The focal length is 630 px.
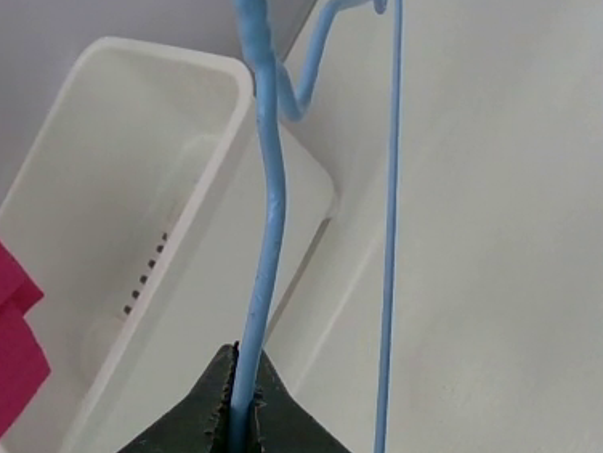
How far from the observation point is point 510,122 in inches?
19.79

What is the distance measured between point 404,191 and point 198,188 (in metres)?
0.191

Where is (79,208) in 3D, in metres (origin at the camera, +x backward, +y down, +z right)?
(-0.647, -0.019, -0.234)

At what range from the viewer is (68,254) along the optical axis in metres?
0.652

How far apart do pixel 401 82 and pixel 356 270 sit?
0.179m

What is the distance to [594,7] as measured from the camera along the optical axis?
0.499 metres

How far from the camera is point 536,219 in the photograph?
460mm

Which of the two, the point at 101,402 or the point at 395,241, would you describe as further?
the point at 395,241

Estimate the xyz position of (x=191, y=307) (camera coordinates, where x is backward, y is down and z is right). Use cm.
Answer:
(-45.9, 6.0, -8.2)

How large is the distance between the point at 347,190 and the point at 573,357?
24.1 cm

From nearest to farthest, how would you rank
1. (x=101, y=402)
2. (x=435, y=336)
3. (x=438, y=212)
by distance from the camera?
(x=101, y=402) < (x=435, y=336) < (x=438, y=212)

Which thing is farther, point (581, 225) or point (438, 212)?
point (438, 212)

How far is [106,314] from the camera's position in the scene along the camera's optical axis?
2.226 feet

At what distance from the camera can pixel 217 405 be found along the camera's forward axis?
4.05 inches

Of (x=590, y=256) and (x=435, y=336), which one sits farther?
(x=435, y=336)

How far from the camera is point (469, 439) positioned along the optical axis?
426mm

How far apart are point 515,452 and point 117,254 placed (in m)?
0.460

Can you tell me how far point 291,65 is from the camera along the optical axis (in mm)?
692

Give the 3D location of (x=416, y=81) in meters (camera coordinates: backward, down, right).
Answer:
(-0.574, -0.127, 0.100)

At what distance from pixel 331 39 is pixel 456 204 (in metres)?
0.252

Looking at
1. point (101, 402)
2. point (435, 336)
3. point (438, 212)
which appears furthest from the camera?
point (438, 212)

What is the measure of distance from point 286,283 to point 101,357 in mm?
243

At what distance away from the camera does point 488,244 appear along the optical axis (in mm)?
474
